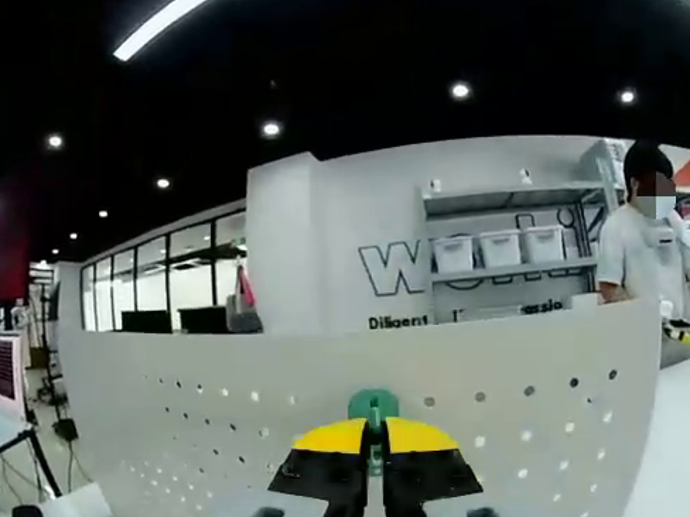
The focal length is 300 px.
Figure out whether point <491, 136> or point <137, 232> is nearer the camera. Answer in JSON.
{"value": "point <491, 136>"}
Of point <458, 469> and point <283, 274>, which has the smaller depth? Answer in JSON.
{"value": "point <458, 469>"}
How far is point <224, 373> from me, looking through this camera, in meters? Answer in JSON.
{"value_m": 0.18}
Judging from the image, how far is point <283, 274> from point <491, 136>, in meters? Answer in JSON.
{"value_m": 2.40}
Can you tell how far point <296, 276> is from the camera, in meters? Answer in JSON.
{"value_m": 2.62}
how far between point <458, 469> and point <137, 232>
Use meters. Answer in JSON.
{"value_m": 5.83}
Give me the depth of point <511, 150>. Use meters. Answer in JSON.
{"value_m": 2.45}
